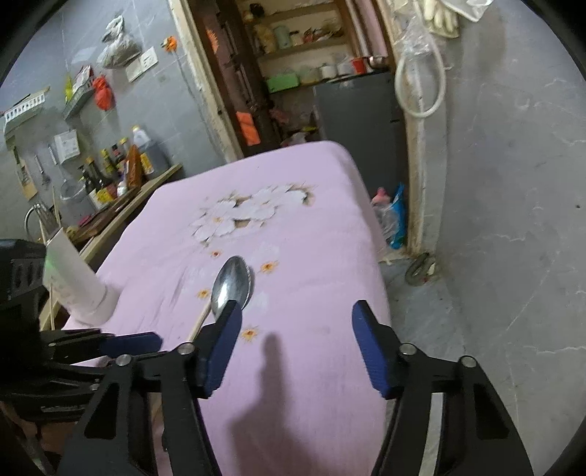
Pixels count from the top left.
### how about point (299, 82), is it farther than 80 centimetres from the camera
(yes/no)
yes

### Work out how far the spoon near (233, 286) is from point (238, 234). A rough figure will do. Don't use digits.
ten centimetres

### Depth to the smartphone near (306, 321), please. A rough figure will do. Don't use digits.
not in the image

### Range to point (374, 201)? A rough figure will do. Don't use digits.
one hundred twenty-one centimetres

